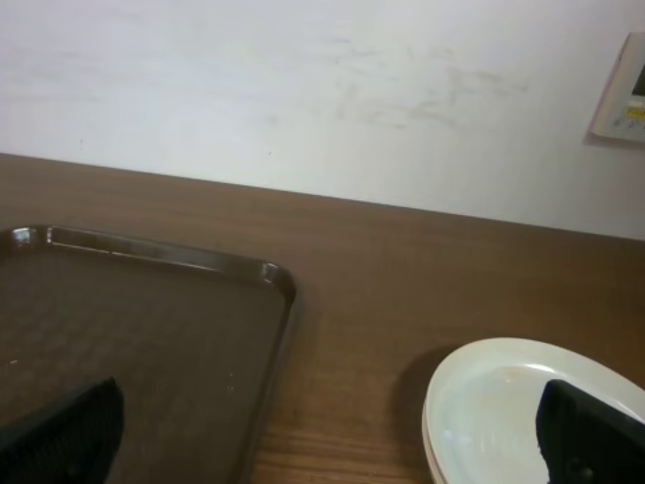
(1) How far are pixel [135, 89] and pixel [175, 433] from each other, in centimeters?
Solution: ~47.2 centimeters.
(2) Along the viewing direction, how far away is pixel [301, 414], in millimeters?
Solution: ~296 millimeters.
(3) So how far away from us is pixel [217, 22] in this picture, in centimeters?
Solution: ~53.4 centimeters.
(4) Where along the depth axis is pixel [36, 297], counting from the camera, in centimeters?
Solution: ~36.7 centimeters.
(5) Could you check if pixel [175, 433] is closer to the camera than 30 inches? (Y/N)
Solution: Y.
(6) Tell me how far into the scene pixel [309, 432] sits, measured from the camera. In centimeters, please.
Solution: ~28.5 centimeters.
